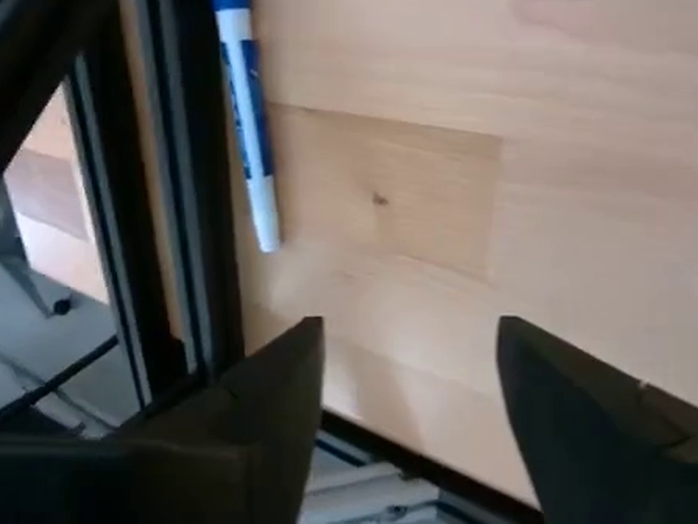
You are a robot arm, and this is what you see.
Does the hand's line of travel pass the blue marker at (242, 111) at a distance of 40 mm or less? no
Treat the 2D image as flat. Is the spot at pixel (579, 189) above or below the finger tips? In the 2D image, the spot at pixel (579, 189) is above the finger tips.
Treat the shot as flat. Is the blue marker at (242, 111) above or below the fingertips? The blue marker at (242, 111) appears above the fingertips in the shot.
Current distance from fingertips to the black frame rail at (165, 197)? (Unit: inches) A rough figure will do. That's about 5 in.
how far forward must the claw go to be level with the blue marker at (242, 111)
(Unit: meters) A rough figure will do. Approximately 0.09 m.
